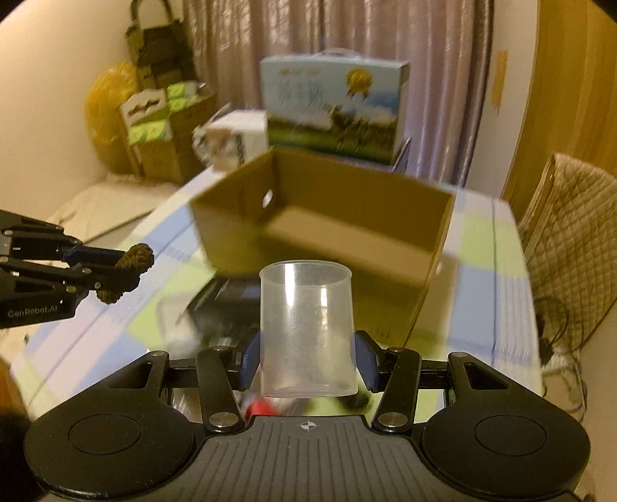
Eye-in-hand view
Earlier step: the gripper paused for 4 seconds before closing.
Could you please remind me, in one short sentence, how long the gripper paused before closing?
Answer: The gripper paused for 4 seconds.
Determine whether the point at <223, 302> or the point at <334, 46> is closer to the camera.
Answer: Looking at the point at <223, 302> and the point at <334, 46>, what sits nearer the lens is the point at <223, 302>.
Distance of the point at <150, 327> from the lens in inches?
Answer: The point at <150, 327> has a depth from the camera of 15.0 inches.
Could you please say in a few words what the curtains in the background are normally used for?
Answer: Covering a window
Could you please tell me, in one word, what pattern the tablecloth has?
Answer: Checkered
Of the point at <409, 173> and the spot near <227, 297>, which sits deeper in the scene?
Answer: Looking at the point at <409, 173> and the spot near <227, 297>, the one further back is the point at <409, 173>.
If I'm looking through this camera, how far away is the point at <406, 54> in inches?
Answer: The point at <406, 54> lies at roughly 42.6 inches from the camera.
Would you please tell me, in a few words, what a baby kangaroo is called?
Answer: A joey
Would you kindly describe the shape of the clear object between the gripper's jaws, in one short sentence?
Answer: It is roughly cylindrical.
